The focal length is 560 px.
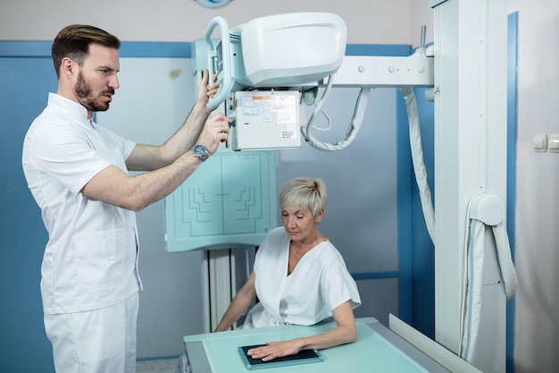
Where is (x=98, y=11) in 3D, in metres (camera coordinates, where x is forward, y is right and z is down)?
(2.79, -0.90, -0.87)

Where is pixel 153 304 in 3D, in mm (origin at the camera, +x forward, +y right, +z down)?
(2984, -670, 625)

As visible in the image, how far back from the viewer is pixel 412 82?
5.54ft

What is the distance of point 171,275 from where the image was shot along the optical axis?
9.83 feet

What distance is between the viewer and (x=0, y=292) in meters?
2.81

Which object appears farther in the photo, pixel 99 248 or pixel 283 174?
pixel 283 174

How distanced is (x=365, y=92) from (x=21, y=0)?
1.91 metres

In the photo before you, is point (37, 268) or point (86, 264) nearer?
point (86, 264)

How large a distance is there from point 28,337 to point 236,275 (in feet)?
3.59

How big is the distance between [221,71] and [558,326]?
1554 millimetres

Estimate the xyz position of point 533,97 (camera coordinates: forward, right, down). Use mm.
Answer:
(2123, 959, -337)

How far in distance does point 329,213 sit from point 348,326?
4.48 ft

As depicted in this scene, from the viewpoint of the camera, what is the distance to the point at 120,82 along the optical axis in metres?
2.87

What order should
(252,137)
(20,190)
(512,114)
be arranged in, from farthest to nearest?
(20,190) > (512,114) > (252,137)

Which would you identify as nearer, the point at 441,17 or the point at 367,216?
the point at 441,17

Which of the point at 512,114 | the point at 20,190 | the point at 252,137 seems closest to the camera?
the point at 252,137

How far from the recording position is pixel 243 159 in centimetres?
236

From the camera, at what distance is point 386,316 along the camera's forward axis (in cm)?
326

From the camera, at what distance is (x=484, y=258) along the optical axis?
1.60m

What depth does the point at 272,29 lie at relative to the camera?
1314 mm

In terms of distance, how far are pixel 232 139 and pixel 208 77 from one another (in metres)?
0.30

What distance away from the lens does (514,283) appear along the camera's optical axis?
1637 mm

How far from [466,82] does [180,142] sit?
37.9 inches
